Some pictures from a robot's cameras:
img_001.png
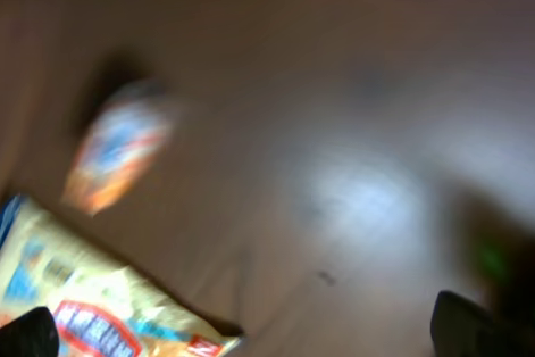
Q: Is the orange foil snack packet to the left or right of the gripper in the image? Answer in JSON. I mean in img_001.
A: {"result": "left"}
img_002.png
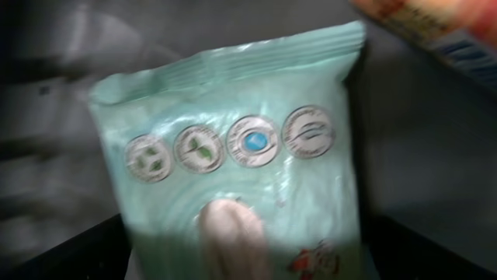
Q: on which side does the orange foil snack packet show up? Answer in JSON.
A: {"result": "right"}
